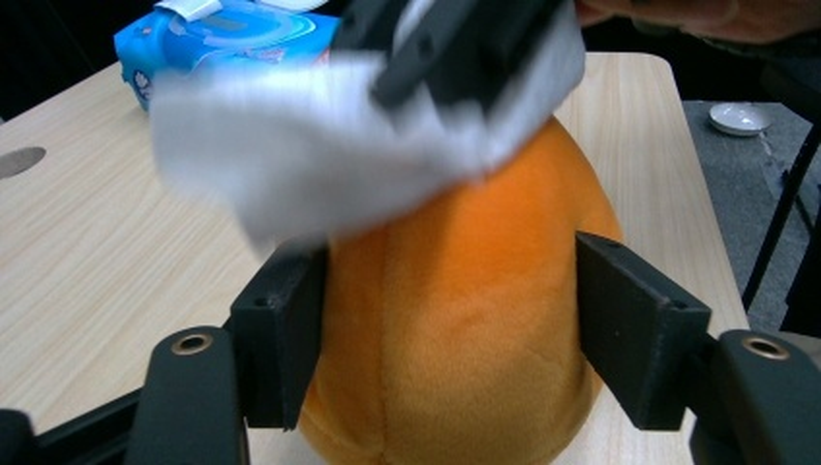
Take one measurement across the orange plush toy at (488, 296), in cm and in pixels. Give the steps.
Actual size ≈ 5.0 cm
Edges: (329, 276), (576, 308)
Apparent size = sqrt((576 - 329)^2 + (308 - 276)^2) = 249 px
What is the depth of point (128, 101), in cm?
40.6
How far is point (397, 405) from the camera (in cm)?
7.5
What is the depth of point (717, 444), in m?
0.06
